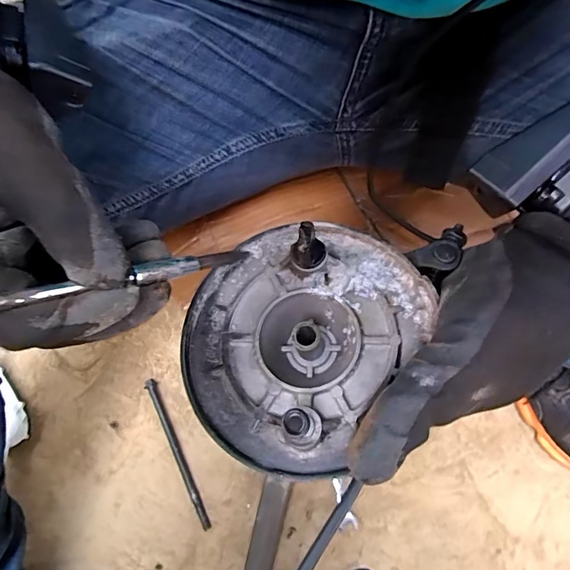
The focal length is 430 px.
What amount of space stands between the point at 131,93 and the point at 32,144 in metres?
0.154

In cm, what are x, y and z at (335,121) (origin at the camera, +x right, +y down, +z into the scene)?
(3.6, -11.8, 31.1)

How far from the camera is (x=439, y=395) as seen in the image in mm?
172

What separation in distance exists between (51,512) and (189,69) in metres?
0.532

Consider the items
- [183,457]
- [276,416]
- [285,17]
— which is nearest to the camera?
[276,416]

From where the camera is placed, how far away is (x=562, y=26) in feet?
0.837

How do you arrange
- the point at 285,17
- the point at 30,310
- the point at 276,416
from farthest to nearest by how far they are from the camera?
the point at 285,17, the point at 276,416, the point at 30,310

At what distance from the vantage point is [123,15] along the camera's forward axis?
11.06 inches

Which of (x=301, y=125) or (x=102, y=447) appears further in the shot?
(x=102, y=447)

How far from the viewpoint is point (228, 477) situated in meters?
0.534

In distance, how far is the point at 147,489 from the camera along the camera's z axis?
0.526m

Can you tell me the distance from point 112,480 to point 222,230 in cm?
35.6

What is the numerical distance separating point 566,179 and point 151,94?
0.820 ft

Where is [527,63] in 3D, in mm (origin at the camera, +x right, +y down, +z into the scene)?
(150, -137, 267)

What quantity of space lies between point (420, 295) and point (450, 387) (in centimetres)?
6.0

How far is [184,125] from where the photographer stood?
30.5 cm

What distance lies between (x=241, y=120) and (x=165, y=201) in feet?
0.270

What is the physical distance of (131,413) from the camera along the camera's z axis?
0.548 m

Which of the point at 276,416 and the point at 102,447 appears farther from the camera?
the point at 102,447

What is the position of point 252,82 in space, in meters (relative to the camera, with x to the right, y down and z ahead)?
(-0.022, -0.137, 0.293)

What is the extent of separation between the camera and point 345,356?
0.732 ft

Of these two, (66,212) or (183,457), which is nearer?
(66,212)

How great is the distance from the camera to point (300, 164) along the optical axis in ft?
1.176
